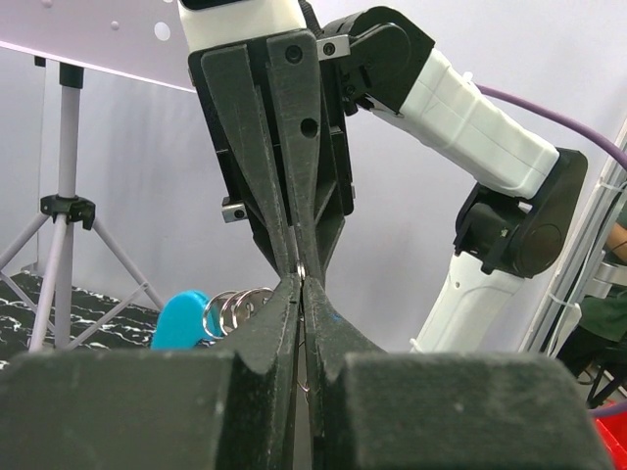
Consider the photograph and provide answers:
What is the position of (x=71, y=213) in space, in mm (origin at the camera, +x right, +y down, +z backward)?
(-296, -31, -479)

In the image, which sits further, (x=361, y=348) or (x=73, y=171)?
(x=73, y=171)

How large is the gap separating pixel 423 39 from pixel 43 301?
475 millimetres

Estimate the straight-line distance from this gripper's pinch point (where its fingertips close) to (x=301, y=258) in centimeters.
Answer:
1.4

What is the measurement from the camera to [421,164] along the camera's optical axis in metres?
0.671

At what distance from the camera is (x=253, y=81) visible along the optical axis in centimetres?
17.3

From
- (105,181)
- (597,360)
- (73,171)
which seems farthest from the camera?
(597,360)

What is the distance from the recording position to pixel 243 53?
16.7 centimetres

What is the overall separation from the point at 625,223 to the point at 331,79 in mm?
1351

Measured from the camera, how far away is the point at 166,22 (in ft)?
1.504

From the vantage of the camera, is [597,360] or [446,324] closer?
[446,324]

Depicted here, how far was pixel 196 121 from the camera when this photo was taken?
69.6 centimetres

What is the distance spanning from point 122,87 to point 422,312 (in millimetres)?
706

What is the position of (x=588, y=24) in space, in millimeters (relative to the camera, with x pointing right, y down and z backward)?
(433, -327, -583)

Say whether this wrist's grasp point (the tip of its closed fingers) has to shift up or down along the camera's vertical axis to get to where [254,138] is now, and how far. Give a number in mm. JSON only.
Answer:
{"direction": "up", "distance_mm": 63}

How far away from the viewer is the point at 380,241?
719mm

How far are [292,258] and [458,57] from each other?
60.5cm

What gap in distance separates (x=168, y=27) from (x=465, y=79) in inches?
14.09

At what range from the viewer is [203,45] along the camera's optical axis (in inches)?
6.75

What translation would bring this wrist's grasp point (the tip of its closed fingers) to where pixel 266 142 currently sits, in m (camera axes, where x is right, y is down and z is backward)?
(-0.016, -0.061, -0.024)

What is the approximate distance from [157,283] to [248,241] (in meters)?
0.226

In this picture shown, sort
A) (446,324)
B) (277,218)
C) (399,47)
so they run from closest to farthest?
(277,218) < (399,47) < (446,324)

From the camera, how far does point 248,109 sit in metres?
0.173

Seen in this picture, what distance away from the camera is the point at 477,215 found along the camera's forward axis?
0.409m

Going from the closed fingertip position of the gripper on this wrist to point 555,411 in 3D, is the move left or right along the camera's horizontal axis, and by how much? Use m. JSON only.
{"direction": "right", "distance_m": 0.022}

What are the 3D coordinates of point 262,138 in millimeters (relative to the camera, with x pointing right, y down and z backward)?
(-20, -45, -172)

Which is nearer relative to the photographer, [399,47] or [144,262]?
[399,47]
